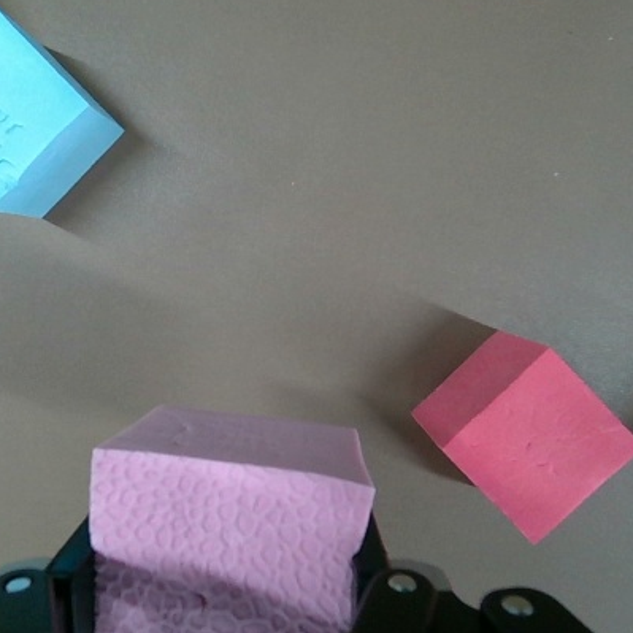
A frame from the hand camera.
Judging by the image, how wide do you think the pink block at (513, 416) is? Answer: 7.8 cm.
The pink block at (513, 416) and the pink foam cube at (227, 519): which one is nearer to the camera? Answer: The pink foam cube.
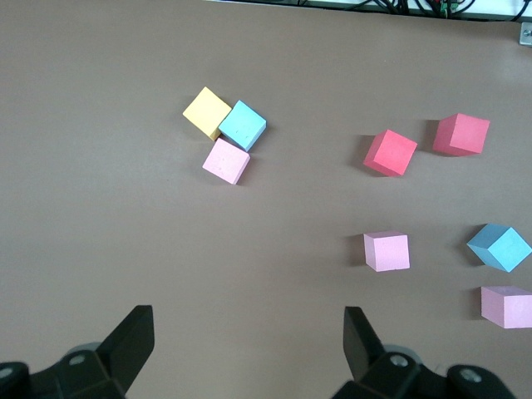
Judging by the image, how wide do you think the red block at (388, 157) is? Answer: 7.1 cm.
